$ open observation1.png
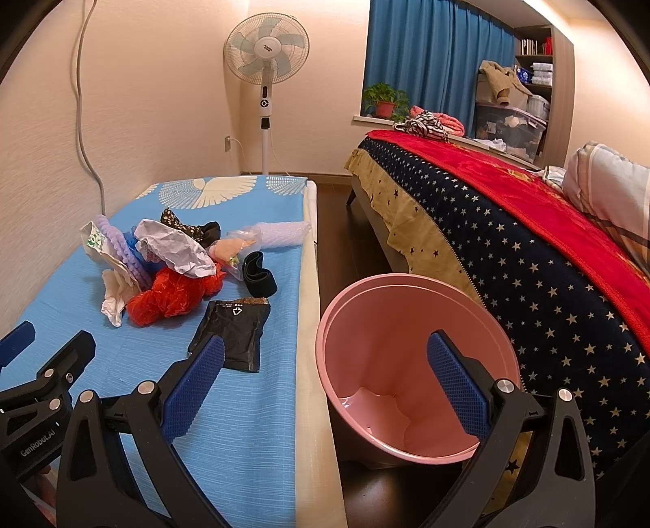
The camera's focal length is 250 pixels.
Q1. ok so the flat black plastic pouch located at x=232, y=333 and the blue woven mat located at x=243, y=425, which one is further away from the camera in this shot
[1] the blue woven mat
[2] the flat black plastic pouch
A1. 2

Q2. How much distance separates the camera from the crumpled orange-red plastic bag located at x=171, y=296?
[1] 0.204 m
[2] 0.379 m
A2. 1

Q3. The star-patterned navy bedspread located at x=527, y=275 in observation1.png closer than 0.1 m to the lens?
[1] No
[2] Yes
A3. 1

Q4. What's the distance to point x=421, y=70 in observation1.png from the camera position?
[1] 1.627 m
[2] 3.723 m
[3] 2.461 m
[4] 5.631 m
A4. 1

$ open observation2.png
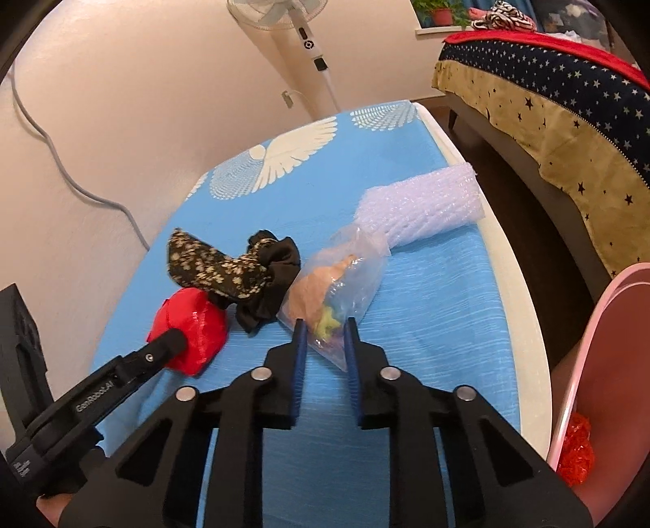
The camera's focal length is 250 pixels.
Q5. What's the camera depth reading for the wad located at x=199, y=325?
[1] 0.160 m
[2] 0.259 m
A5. 1

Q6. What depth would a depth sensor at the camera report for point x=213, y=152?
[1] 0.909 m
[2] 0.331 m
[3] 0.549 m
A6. 3

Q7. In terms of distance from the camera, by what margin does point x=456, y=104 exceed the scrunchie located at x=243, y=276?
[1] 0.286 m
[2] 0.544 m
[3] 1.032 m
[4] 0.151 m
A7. 2

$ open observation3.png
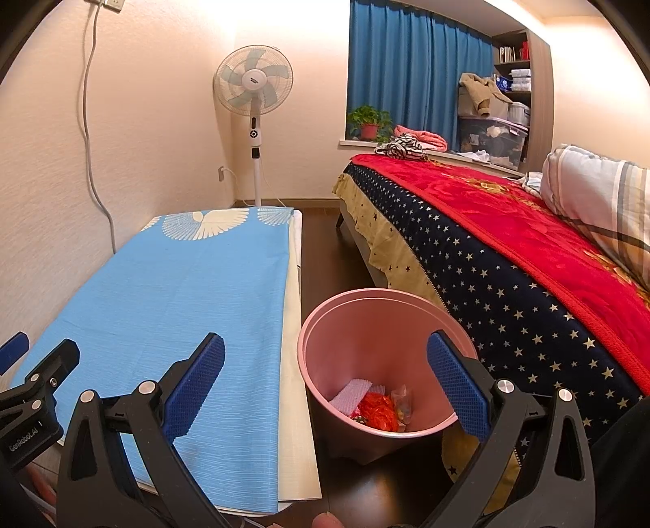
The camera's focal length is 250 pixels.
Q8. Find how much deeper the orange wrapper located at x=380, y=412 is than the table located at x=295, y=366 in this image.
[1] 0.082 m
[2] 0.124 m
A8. 2

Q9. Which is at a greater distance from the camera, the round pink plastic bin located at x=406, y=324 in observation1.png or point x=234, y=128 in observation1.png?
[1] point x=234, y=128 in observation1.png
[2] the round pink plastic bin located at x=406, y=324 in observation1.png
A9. 1

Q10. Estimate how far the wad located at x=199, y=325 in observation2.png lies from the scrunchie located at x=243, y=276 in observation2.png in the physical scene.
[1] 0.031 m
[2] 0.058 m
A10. 2

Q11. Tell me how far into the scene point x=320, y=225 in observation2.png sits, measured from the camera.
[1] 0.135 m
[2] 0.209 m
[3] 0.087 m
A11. 2

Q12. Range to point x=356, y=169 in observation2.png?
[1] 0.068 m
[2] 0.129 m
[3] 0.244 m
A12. 3

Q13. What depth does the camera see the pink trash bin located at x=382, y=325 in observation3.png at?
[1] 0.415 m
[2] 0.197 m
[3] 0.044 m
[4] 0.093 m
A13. 1

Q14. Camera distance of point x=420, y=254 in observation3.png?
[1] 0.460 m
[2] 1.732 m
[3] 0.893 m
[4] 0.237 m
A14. 1

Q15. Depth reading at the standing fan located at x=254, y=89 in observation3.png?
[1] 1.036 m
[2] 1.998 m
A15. 1

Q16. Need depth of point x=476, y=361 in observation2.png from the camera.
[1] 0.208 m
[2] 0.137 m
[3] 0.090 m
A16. 3

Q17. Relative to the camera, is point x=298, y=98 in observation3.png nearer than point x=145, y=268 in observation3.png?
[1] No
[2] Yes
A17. 1

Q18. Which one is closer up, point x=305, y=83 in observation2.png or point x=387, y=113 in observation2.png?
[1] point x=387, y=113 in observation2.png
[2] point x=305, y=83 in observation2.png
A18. 1

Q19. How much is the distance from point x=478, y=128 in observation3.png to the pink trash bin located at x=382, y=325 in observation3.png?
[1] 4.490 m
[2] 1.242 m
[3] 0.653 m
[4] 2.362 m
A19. 4

